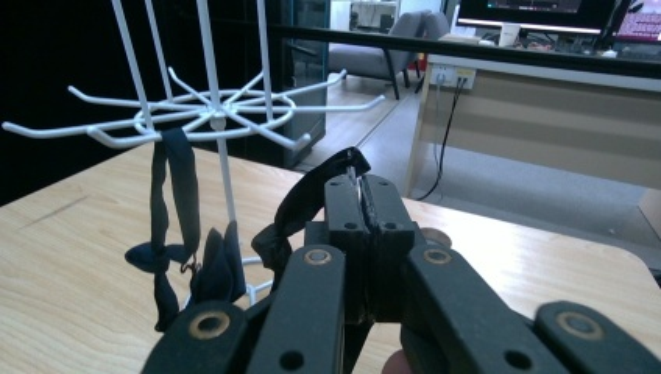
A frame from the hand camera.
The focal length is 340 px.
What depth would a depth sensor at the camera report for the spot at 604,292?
37.2cm
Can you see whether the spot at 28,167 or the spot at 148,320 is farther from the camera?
The spot at 28,167
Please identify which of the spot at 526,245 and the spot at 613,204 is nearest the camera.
The spot at 526,245
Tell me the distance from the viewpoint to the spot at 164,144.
16.9cm
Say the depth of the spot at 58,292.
33.9cm
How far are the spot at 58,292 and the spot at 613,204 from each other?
226.4cm
